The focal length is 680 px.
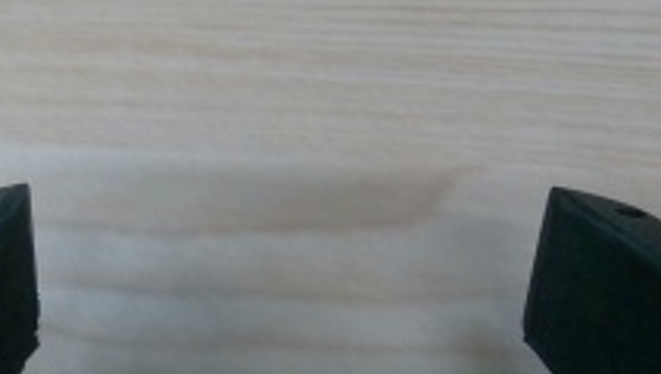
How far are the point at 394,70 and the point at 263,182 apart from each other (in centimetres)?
3.8

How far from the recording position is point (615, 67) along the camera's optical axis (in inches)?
5.79

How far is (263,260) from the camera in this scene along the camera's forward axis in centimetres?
12.1

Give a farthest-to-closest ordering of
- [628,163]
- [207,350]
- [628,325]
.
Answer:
[628,163] → [207,350] → [628,325]

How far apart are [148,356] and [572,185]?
0.269ft

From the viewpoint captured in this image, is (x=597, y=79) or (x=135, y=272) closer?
(x=135, y=272)

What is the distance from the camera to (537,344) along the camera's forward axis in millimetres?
113

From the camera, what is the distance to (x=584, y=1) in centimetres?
15.6

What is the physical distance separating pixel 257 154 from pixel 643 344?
75mm

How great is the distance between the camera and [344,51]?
0.482ft

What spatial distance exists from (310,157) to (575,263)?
57 millimetres

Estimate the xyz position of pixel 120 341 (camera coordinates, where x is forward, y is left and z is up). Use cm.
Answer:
(11.1, 3.6, -2.6)

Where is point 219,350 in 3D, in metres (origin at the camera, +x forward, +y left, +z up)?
(0.112, 0.019, -0.027)

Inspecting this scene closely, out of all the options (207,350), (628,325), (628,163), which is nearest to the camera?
(628,325)

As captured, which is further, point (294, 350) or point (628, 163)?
point (628, 163)

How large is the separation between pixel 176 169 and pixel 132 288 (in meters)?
0.026

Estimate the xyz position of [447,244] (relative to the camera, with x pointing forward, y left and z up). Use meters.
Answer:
(0.125, -0.020, -0.010)

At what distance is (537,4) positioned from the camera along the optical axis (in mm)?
156

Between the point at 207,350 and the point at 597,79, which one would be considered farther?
the point at 597,79

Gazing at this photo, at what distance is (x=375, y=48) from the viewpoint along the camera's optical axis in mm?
148

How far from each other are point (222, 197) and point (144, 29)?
0.158ft

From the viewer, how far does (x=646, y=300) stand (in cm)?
7.9

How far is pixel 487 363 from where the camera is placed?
4.49 inches
